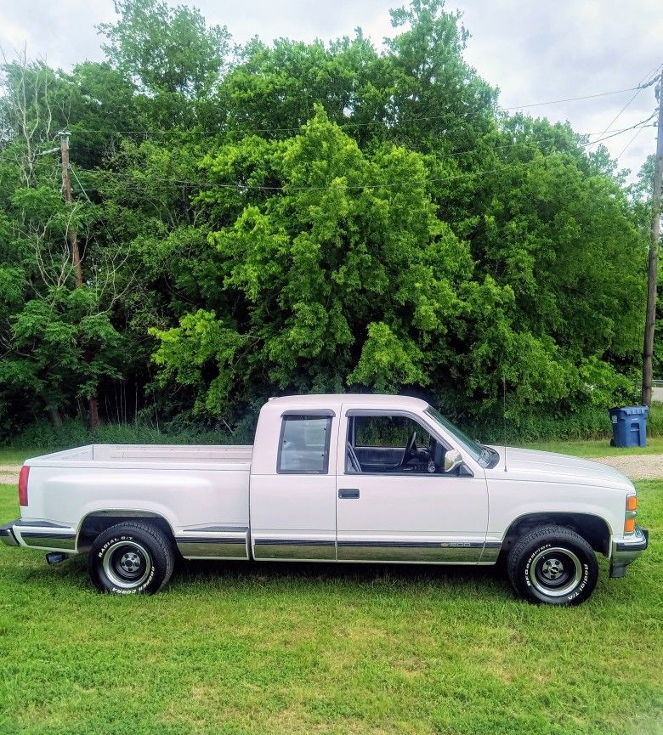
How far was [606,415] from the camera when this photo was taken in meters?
20.0

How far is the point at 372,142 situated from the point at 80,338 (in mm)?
11404

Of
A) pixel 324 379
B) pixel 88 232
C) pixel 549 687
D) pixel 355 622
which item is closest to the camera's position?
pixel 549 687

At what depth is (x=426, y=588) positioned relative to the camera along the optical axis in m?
5.78

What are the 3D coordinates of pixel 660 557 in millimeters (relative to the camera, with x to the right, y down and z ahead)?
(3486, 2015, 6621)

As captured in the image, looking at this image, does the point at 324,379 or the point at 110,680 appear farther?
the point at 324,379

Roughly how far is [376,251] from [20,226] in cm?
1196

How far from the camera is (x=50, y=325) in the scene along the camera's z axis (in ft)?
61.4

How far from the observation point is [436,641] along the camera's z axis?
4691mm

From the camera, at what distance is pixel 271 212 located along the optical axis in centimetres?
1811

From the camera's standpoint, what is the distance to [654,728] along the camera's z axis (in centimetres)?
363

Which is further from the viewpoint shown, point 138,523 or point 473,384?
point 473,384

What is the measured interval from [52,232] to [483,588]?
1959 centimetres

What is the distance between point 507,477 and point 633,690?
73.3 inches

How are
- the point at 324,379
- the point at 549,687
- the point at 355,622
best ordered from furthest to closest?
the point at 324,379 → the point at 355,622 → the point at 549,687

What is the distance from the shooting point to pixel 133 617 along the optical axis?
16.9ft

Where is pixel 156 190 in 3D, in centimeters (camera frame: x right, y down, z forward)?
(-591, -598, 2117)

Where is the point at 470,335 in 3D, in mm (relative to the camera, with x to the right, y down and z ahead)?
(4057, -943, 18266)

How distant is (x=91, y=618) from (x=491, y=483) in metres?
3.56

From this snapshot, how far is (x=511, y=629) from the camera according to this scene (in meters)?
4.88

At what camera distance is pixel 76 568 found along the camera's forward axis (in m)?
6.52

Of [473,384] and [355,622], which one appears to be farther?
[473,384]

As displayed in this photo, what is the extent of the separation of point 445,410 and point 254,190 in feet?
30.9
